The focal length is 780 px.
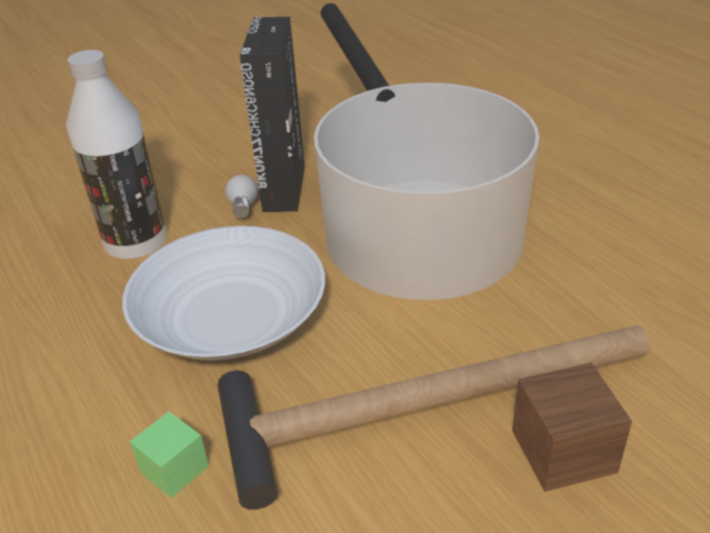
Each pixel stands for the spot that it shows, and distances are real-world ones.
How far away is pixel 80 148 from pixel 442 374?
1.232ft

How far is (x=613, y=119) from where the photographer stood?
36.97 inches

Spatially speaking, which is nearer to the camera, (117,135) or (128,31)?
(117,135)

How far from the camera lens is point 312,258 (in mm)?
696

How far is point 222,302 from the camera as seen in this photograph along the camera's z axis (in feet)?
2.303

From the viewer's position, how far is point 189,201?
0.840m

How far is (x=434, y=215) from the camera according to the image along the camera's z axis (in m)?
0.638

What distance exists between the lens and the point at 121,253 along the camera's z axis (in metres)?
0.762

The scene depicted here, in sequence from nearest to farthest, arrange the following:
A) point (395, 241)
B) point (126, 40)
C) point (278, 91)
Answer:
point (395, 241) → point (278, 91) → point (126, 40)

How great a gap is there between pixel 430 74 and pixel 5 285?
602 mm

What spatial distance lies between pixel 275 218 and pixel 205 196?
0.092 metres

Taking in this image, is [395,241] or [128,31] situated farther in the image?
[128,31]

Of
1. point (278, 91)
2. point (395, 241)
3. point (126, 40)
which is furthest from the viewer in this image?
point (126, 40)

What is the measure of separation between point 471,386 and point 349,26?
0.447 meters

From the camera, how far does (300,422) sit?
565 mm

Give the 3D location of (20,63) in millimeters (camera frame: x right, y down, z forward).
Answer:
(-490, -297, 1147)

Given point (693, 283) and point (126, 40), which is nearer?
point (693, 283)

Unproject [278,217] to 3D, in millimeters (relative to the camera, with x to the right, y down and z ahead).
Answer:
(-79, -51, 809)

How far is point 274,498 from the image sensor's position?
534 millimetres

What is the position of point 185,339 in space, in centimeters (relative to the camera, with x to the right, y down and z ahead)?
(-14.5, 6.2, 66.6)

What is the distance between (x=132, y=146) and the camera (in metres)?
0.704

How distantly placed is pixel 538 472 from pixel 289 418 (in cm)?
17.9

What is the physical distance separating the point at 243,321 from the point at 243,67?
23.2 cm
